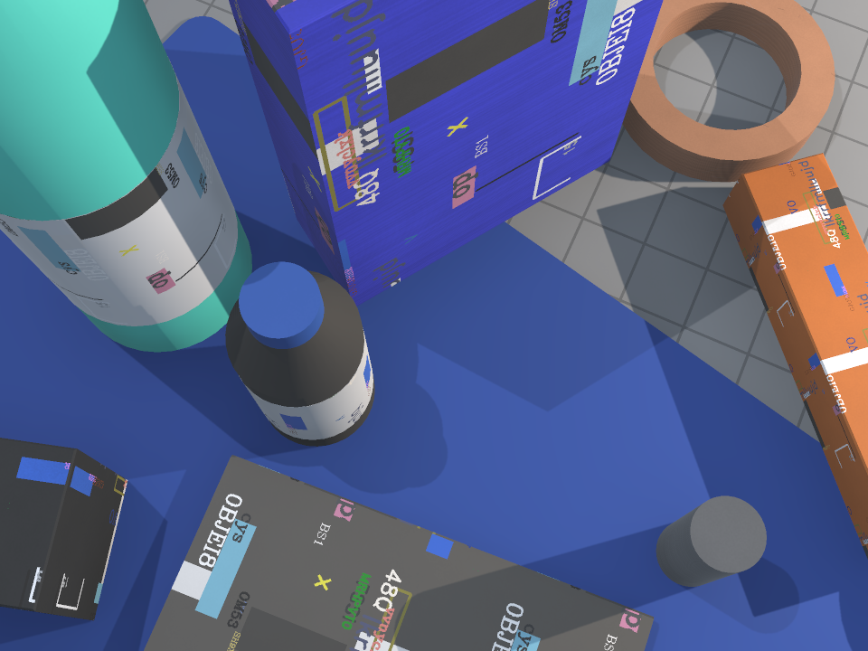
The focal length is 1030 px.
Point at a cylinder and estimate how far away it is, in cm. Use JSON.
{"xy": [712, 542], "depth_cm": 41.0}
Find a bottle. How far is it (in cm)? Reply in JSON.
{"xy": [301, 353], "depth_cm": 39.3}
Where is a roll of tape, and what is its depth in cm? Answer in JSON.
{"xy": [740, 147], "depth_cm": 51.7}
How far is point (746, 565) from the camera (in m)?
0.407
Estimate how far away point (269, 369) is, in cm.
39.8
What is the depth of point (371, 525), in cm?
47.0
